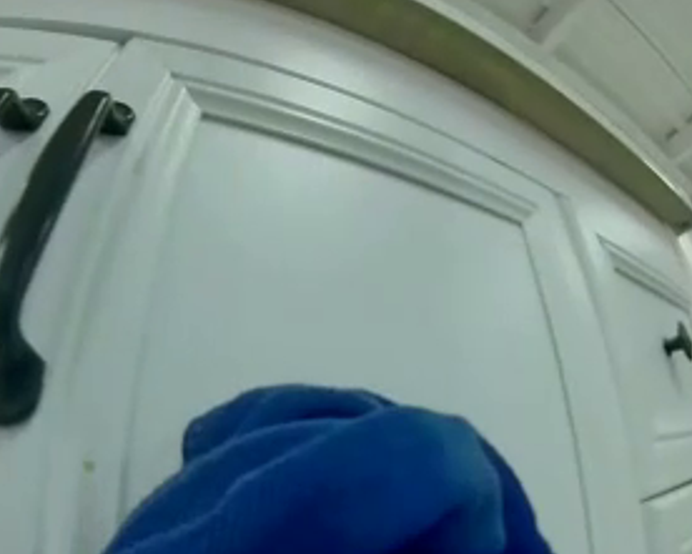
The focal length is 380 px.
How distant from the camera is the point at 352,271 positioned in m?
0.150

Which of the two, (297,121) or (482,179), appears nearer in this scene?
(297,121)

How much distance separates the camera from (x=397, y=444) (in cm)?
8.0

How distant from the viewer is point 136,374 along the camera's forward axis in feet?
0.320

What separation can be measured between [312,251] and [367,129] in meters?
0.089

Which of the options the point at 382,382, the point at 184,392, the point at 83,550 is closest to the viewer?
the point at 83,550

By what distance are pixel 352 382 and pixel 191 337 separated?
2.13 inches

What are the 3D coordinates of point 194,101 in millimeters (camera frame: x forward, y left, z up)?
(163, 67, 80)

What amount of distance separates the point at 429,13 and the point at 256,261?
9.49 inches

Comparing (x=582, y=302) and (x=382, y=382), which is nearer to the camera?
(x=382, y=382)

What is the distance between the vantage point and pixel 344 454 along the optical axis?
3.02 inches

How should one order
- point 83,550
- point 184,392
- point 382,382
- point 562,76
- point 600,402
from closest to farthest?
point 83,550
point 184,392
point 382,382
point 600,402
point 562,76

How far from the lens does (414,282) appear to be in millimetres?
162

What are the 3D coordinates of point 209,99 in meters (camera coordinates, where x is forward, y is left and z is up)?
(0.166, 0.061, 0.082)

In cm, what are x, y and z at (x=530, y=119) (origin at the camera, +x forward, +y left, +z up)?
(32.4, -16.4, 15.1)

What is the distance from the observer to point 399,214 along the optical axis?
7.13 inches

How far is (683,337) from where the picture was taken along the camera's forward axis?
9.69 inches

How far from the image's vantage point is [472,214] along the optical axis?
0.688 feet

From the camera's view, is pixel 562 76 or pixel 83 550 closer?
pixel 83 550

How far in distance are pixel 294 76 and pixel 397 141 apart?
0.213 ft

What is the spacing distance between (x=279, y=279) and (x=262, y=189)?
42 millimetres

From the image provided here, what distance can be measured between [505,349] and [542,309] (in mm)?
49

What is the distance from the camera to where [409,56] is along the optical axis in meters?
0.281
